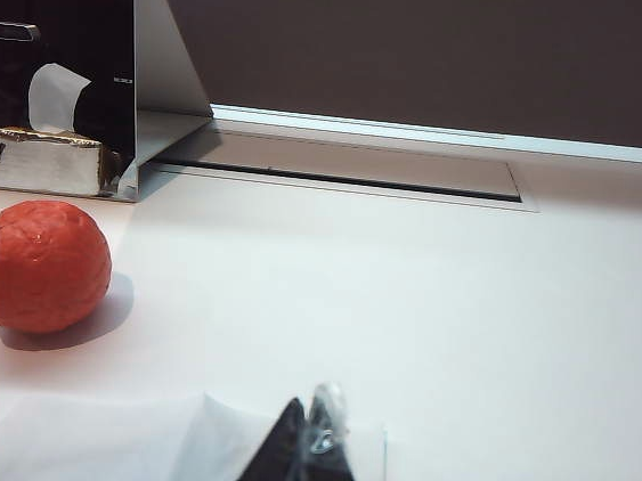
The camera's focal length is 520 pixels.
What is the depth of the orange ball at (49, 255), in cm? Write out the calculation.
True size ≈ 7.2 cm
Endpoints: (49, 201), (49, 332)
Size in pixels = 332 − 201 = 131 px
Depth = focal length × true size / size in pixels = 520 × 7.2 / 131 = 28.6 cm
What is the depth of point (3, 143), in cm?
43.9
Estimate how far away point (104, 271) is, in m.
0.303
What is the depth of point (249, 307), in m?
0.339
